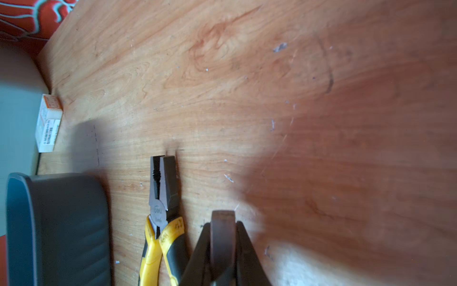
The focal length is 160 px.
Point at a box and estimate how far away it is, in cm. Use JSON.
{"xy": [50, 115], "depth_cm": 29.0}
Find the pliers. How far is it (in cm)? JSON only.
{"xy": [164, 227], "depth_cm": 13.1}
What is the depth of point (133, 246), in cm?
18.1
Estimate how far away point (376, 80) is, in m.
0.076
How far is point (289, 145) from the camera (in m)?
0.096
